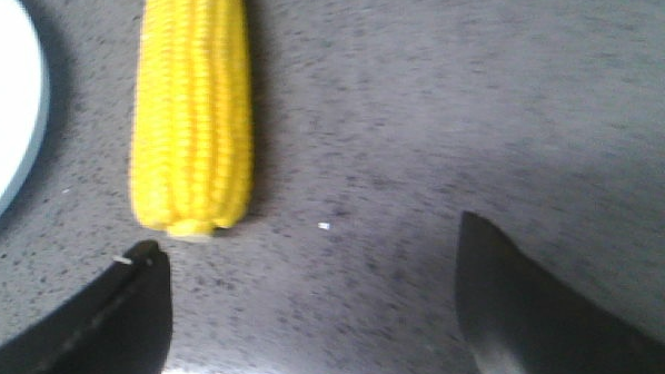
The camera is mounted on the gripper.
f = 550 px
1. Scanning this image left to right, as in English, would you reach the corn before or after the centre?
Before
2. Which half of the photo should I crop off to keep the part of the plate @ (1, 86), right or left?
Right
